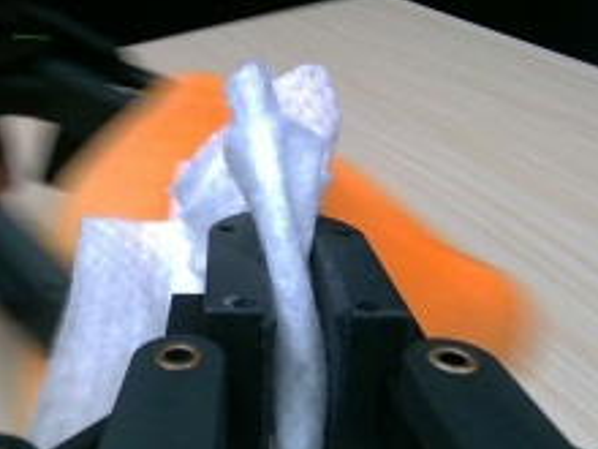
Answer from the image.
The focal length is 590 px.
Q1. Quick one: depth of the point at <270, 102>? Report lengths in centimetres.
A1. approximately 13.3 centimetres

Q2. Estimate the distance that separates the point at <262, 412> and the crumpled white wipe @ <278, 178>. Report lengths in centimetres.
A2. approximately 4.5 centimetres

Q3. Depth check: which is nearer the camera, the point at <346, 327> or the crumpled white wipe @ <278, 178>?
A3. the point at <346, 327>

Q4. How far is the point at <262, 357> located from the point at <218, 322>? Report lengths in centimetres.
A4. approximately 0.7 centimetres

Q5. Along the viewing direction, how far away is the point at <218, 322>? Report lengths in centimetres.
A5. approximately 7.4 centimetres

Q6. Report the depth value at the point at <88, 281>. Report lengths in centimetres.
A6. approximately 11.6 centimetres

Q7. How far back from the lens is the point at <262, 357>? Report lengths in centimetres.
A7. approximately 7.5 centimetres

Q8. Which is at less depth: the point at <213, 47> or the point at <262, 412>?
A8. the point at <262, 412>

